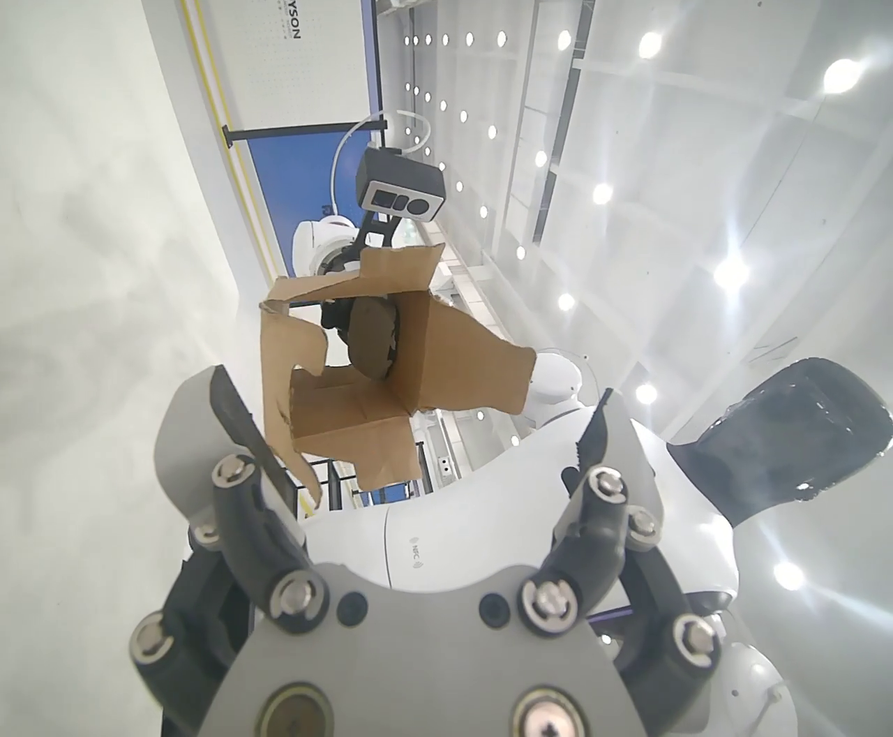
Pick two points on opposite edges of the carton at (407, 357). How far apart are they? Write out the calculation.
True size ≈ 12.3 cm
Opposite edges: (263, 408), (487, 330)
Size in the image = √((487 - 263)² + (408 - 330)²) = 237 px
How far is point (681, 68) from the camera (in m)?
3.153
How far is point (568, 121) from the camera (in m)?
4.531
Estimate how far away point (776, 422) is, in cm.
42.0
